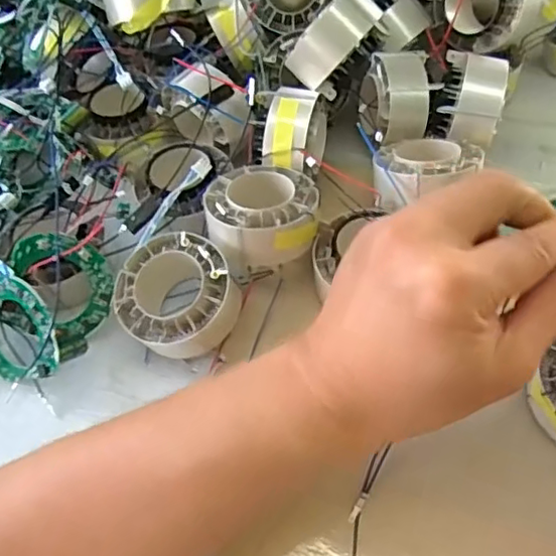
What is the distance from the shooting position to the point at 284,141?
1.228 feet

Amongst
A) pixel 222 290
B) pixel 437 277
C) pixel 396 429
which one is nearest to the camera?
pixel 437 277

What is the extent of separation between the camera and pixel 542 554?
0.286 metres

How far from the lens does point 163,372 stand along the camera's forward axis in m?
0.366

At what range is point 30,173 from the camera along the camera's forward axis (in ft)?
1.419

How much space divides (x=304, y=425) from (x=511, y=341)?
0.088 metres

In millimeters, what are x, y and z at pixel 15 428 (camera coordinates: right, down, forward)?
(-145, 83, 348)

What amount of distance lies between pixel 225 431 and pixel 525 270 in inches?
5.25

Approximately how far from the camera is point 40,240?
0.356 meters

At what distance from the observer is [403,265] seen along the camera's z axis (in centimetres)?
22.8

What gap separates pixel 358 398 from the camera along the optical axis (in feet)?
0.797

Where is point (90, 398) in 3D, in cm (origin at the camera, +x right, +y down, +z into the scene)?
(-10.7, 6.8, 35.5)

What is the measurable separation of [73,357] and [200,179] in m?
0.127

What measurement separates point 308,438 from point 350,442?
0.018 metres

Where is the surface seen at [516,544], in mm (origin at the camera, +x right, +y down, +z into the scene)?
(111, 124, 289)

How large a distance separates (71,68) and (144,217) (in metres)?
0.165

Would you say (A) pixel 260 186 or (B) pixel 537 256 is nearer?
(B) pixel 537 256

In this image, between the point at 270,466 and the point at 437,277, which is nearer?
the point at 437,277

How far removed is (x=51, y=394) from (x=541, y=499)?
26.3 centimetres

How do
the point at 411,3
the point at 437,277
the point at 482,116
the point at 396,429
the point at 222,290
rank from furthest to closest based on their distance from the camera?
the point at 411,3 > the point at 482,116 > the point at 222,290 > the point at 396,429 > the point at 437,277

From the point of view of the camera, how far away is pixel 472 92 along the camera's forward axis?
0.379m

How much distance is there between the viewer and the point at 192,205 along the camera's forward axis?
0.388m
